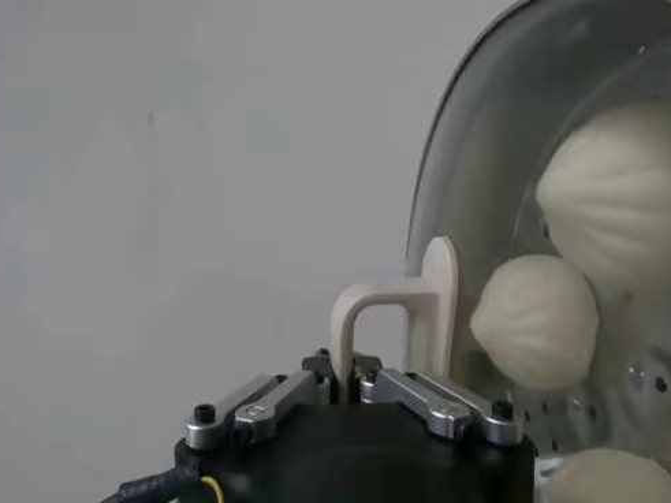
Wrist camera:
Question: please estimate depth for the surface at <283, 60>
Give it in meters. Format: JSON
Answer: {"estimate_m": 0.471}

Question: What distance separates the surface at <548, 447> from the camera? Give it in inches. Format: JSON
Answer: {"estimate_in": 11.4}

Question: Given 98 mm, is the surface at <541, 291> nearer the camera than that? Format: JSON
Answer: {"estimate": false}

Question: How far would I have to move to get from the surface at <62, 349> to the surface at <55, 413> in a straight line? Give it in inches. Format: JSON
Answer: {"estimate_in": 3.2}

